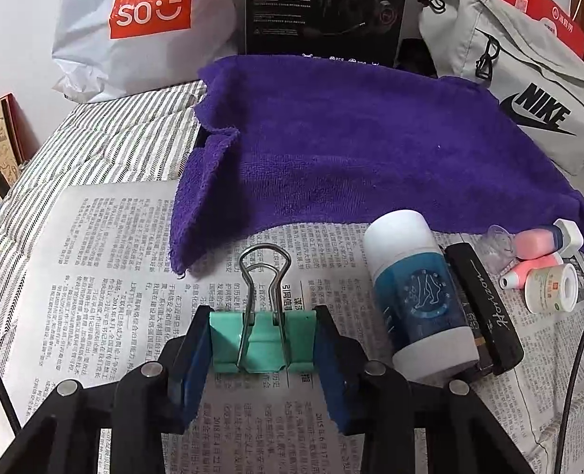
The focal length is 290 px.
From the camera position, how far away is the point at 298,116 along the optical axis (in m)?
0.239

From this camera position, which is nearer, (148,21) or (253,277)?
(253,277)

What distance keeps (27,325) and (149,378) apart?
108mm

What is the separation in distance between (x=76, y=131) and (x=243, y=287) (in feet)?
0.856

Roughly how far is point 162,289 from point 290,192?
0.081 metres

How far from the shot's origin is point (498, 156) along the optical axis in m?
0.247

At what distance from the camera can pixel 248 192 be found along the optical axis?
0.142 meters

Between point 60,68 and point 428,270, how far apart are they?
0.430m

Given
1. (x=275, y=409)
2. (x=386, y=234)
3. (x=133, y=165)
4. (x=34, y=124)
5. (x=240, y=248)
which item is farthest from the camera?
(x=34, y=124)

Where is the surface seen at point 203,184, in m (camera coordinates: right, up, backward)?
(-0.038, 0.023, -0.120)

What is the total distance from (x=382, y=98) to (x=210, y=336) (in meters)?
0.299

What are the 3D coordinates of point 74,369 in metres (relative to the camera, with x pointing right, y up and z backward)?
(-0.097, -0.061, -0.093)

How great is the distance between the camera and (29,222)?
0.146m

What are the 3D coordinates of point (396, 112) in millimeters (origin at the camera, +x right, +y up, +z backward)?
(113, 130, -271)

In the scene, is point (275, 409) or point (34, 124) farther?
point (34, 124)

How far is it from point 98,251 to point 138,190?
0.166ft

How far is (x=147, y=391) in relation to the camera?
59mm

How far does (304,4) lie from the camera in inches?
10.80

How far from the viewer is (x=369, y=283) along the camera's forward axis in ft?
0.468

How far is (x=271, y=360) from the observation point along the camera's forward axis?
10.5 centimetres

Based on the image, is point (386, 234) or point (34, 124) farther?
point (34, 124)

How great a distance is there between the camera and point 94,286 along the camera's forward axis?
0.122 metres

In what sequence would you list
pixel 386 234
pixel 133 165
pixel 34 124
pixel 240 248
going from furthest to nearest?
pixel 34 124
pixel 133 165
pixel 240 248
pixel 386 234
